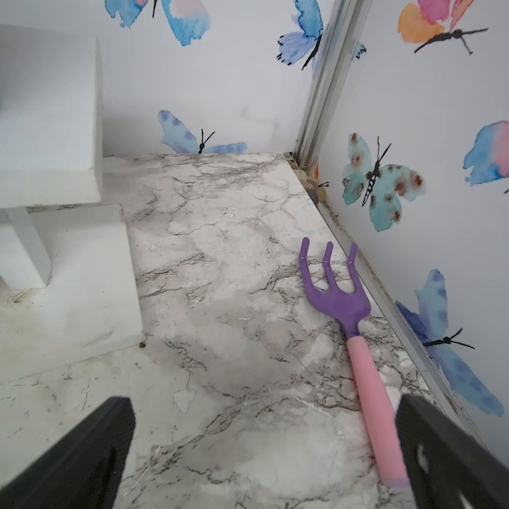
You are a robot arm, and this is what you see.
Guess how far the fork is from the lens. I need it in millimeters. Return JSON.
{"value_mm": 291}
how much do we shift the wrist sideways to center the fingers on the fork
I need it in millimeters. Return JSON. Count left as positive.
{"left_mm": -87}
